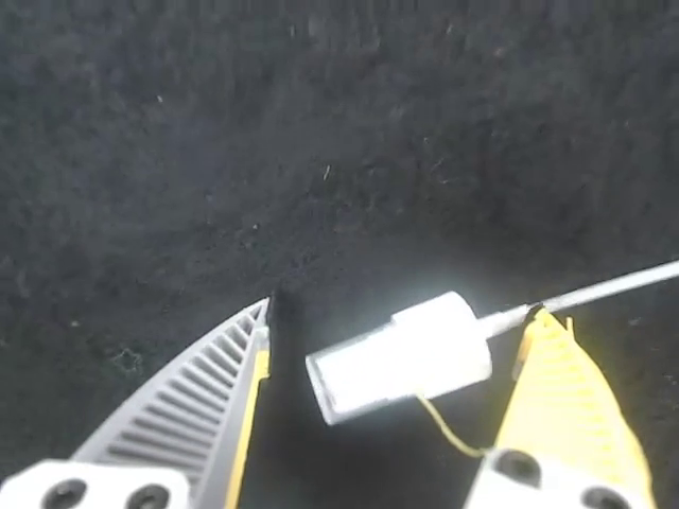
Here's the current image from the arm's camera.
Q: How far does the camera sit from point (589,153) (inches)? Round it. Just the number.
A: 5
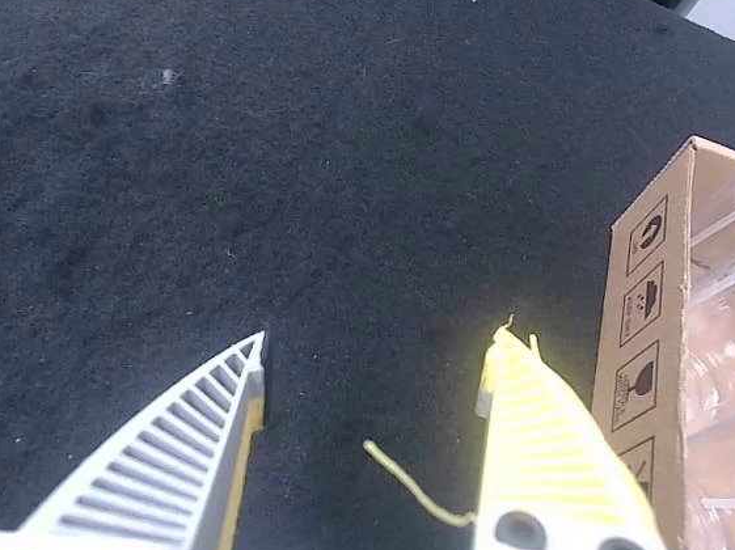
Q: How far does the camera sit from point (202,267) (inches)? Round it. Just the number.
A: 8
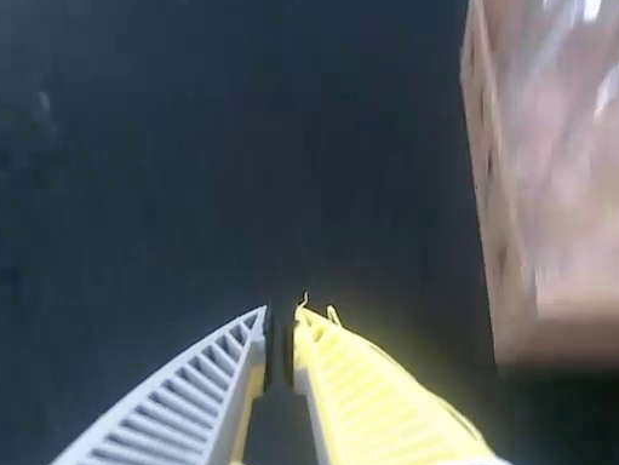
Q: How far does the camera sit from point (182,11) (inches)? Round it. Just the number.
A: 10
